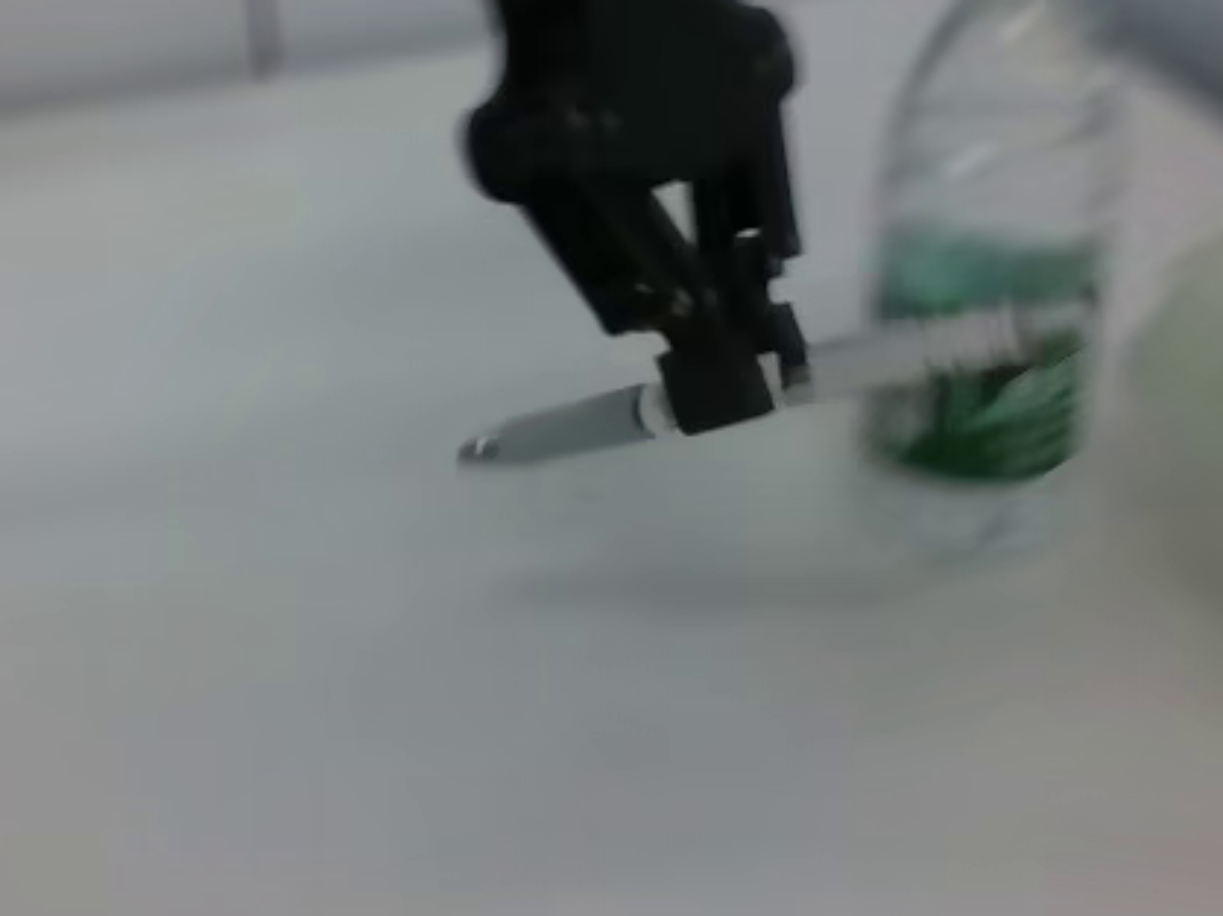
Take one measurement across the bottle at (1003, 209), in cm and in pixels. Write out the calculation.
Actual size: about 5.7 cm
Endpoints: (885, 196), (1112, 221)
Size in pixels = sqrt((1112 - 885)^2 + (221 - 196)^2) = 228 px
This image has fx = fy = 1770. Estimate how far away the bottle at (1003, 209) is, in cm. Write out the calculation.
Depth = focal length * actual size / size in pixels = 1770 * 5.7 / 228 = 44.2 cm
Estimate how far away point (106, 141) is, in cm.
80.7
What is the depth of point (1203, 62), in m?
0.81
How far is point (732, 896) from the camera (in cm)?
40.3
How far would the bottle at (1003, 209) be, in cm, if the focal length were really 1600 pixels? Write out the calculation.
Depth = focal length * actual size / size in pixels = 1600 * 5.7 / 228 = 40.0 cm
